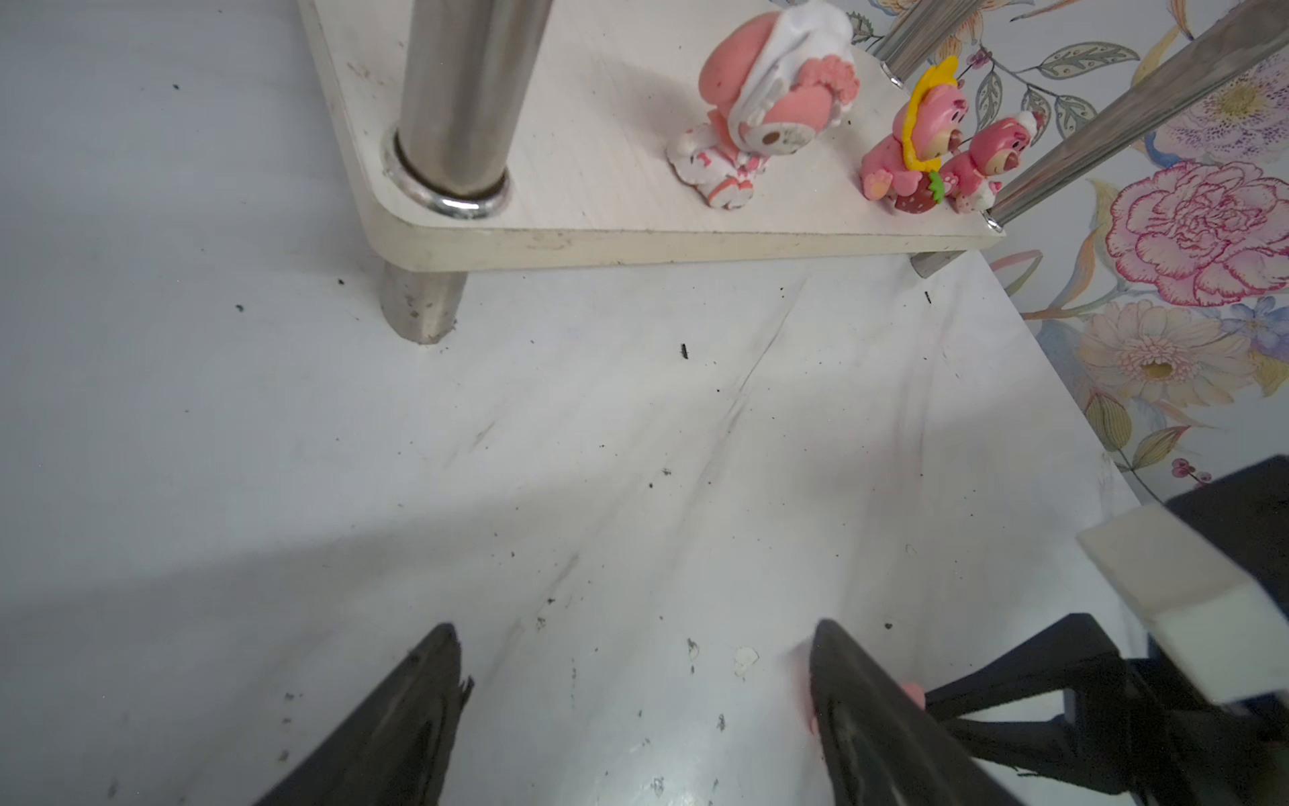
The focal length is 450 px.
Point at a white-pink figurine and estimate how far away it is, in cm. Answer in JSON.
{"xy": [776, 79], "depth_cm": 12.9}
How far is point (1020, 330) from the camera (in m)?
0.527
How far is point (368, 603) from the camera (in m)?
0.125
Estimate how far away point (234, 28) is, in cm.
17.6
